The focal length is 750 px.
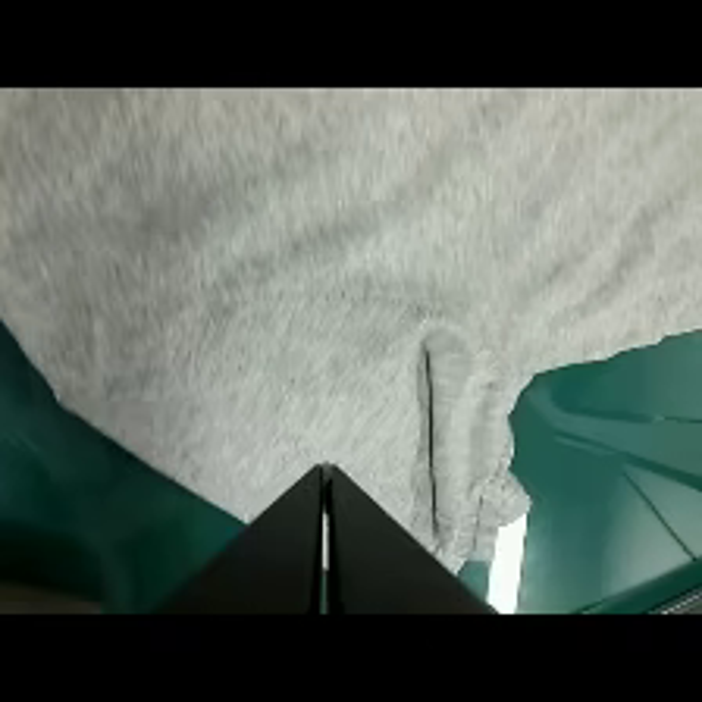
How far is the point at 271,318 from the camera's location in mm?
288

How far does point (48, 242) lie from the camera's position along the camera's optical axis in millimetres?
244

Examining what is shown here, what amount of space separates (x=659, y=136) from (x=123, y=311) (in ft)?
0.822

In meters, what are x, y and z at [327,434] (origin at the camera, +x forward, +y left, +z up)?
(0.319, 0.000, -0.030)

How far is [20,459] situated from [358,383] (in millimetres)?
134

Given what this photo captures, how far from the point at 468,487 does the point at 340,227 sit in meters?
0.152

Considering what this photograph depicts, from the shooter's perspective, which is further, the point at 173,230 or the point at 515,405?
the point at 515,405

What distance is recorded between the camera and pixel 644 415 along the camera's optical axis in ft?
1.340

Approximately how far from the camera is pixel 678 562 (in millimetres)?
474

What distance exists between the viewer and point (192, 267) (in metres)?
0.268

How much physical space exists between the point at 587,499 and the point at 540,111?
21.4 centimetres

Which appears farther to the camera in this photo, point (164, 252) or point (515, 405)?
point (515, 405)

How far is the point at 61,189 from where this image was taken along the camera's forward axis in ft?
0.787

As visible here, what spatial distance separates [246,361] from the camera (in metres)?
0.290

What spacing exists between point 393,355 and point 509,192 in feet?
0.276

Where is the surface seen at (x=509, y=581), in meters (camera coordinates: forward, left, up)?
(0.408, -0.099, -0.119)

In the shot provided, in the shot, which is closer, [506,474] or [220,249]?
[220,249]

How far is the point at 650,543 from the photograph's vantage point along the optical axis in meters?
0.453

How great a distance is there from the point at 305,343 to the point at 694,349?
23.4 centimetres

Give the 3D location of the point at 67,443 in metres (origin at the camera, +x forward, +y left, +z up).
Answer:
(0.275, 0.095, -0.029)

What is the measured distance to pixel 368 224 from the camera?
11.50 inches
